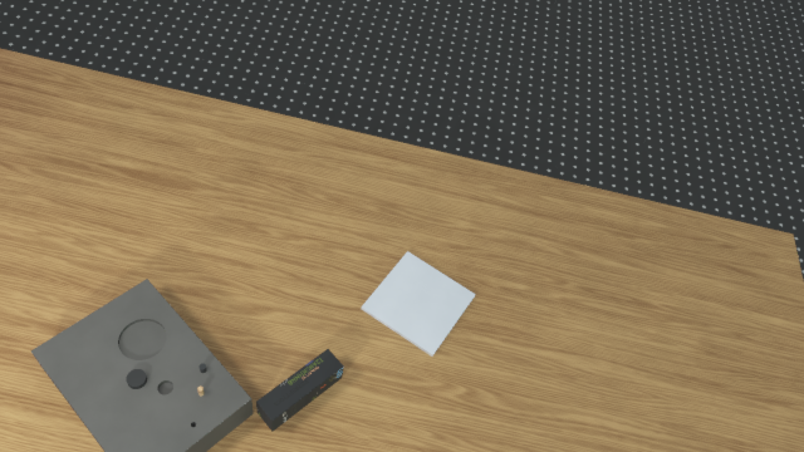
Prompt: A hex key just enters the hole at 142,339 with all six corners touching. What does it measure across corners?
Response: 4.7 cm.

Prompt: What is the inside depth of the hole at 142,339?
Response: 0.5 cm.

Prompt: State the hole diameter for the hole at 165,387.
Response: 1.5 cm.

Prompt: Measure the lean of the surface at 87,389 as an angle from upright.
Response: 90 deg.

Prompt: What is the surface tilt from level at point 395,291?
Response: 0 deg.

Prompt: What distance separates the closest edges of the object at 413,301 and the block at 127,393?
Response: 17.2 cm.

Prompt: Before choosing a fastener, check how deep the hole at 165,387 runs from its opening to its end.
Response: 0.6 cm.

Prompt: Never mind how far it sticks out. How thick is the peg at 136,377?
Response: 1.9 cm.

